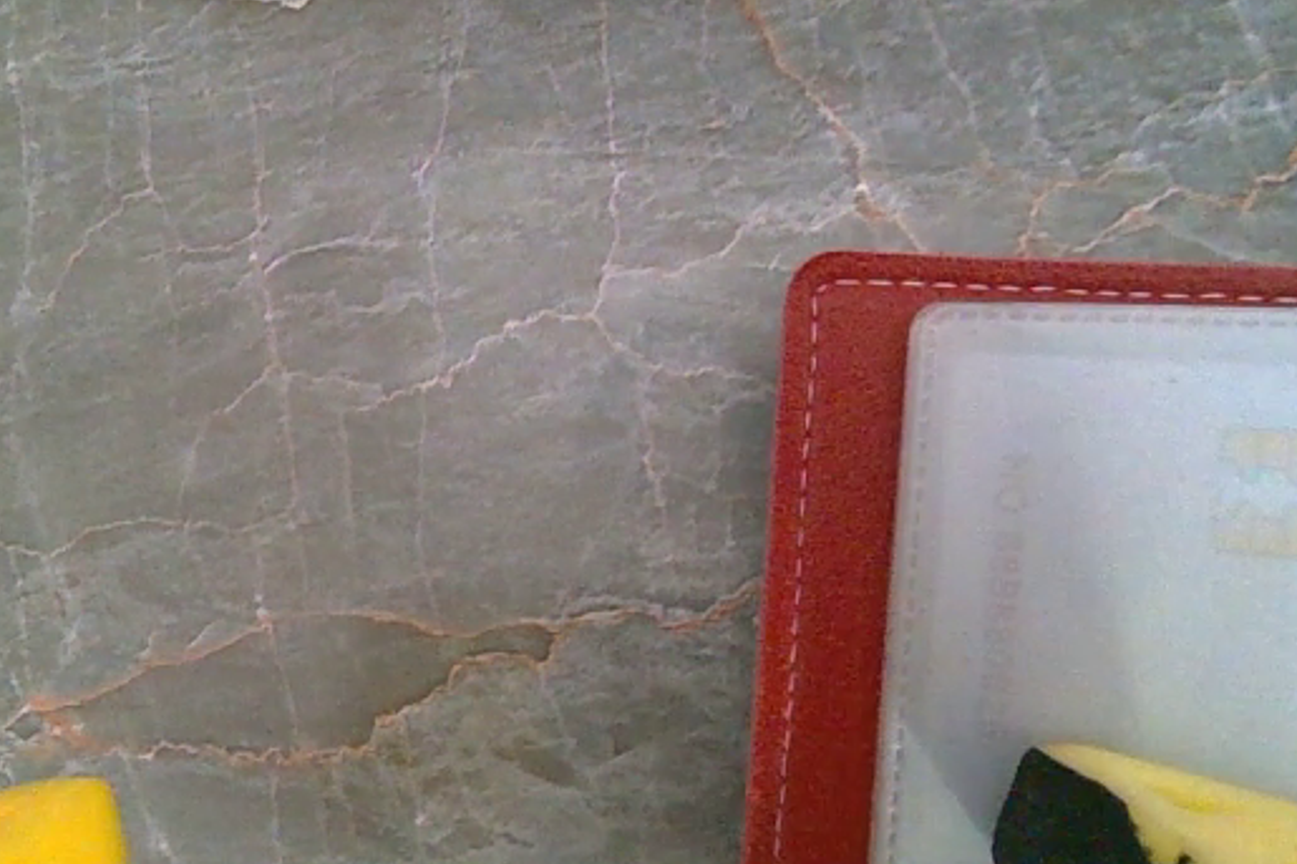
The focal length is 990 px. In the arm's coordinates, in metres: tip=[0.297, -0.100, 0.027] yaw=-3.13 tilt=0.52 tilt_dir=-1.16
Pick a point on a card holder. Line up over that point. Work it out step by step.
Card holder: pixel (829, 588)
Going straight down, the gripper lands at: (602, 746)
Error right in the picture ≈ 0.025 m
Error up in the picture ≈ 0.019 m
Picture right, in the arm's axes = (cos(yaw), sin(yaw)) = (cos(-3.13), sin(-3.13)) = (-1.000, -0.012)
Picture up, in the arm's axes = (-sin(yaw), cos(yaw)) = (0.012, -1.000)
Move = error right × picture right + error up × picture up = 0.025 × (-1.000, -0.012) + 0.019 × (0.012, -1.000) = (-0.025, -0.019) m
New position = tip + move = (0.297, -0.100) + (-0.025, -0.019) = (0.272, -0.119) m
Distance to move = √((-0.025)² + (-0.019)²) = 0.031 m
Lined up before moving (within 0.02 m)? 0.031 ≥ 0.02, so no
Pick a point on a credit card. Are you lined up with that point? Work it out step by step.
Credit card: pixel (1119, 560)
Going straight down, the gripper lands at: (602, 746)
Error right in the picture ≈ 0.050 m
Error up in the picture ≈ 0.022 m
Picture right, in the arm's axes = (cos(yaw), sin(yaw)) = (cos(-3.13), sin(-3.13)) = (-1.000, -0.012)
Picture up, in the arm's axes = (-sin(yaw), cos(yaw)) = (0.012, -1.000)
Move = error right × picture right + error up × picture up = 0.050 × (-1.000, -0.012) + 0.022 × (0.012, -1.000) = (-0.050, -0.023) m
New position = tip + move = (0.297, -0.100) + (-0.050, -0.023) = (0.247, -0.123) m
Distance to move = √((-0.050)² + (-0.023)²) = 0.055 m
Lined up (within 0.02 m)? 0.055 ≥ 0.02, so no
